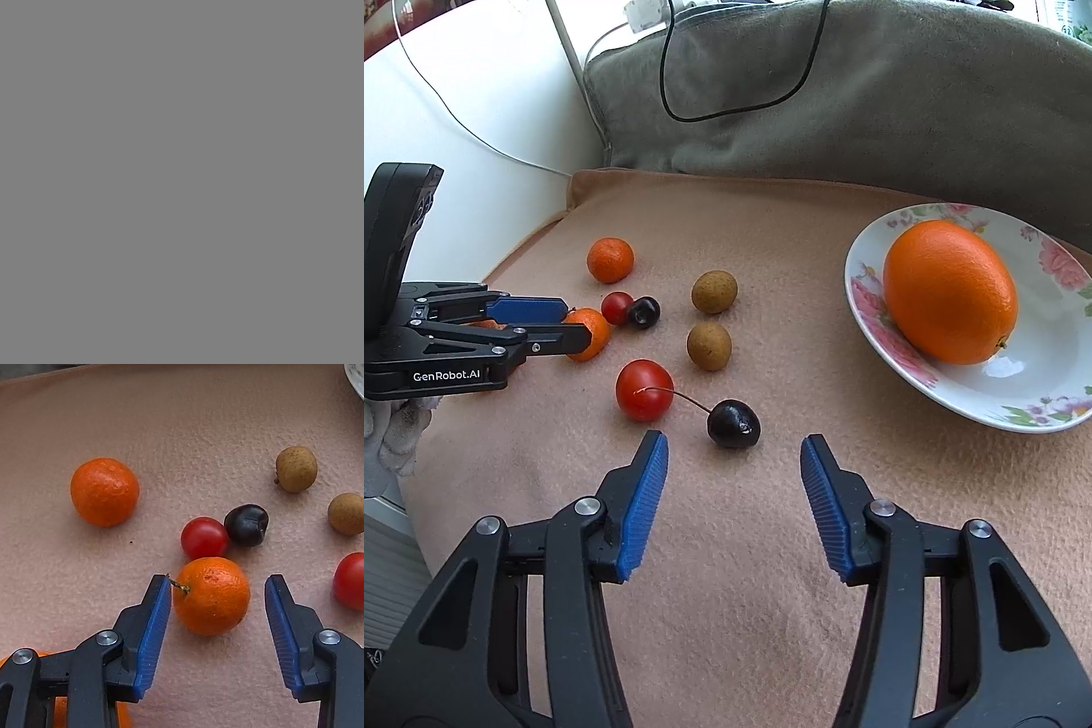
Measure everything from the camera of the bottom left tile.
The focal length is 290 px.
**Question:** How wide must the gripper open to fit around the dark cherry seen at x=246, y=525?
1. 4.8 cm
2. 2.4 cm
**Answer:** 2

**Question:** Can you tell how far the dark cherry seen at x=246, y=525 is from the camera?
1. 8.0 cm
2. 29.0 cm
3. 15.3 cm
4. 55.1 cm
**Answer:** 3

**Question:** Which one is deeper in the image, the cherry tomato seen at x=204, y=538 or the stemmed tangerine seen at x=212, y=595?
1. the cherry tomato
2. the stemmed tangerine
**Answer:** 1

